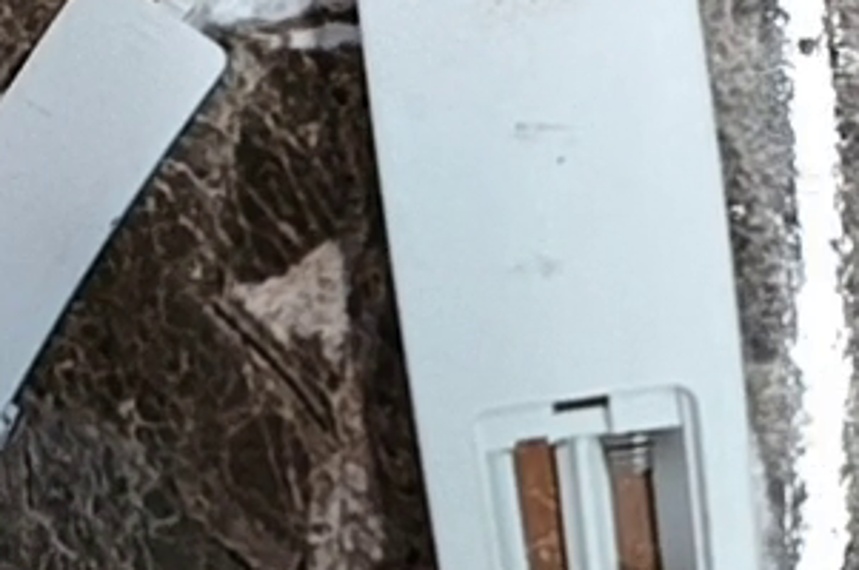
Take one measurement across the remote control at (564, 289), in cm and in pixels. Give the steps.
Actual size ≈ 3.5 cm
Edges: (398, 311), (732, 268)
Size in the image = √((732 - 398)² + (311 - 268)²) = 337 px
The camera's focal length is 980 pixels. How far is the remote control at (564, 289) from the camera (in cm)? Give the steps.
Distance = focal length × actual size / size in the image = 980 × 3.5 / 337 = 10.2 cm
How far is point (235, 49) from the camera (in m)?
0.113
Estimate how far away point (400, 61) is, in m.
0.094
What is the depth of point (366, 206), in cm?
11.8
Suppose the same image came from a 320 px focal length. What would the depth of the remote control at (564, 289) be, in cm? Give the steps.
Distance = focal length × actual size / size in the image = 320 × 3.5 / 337 = 3.3 cm
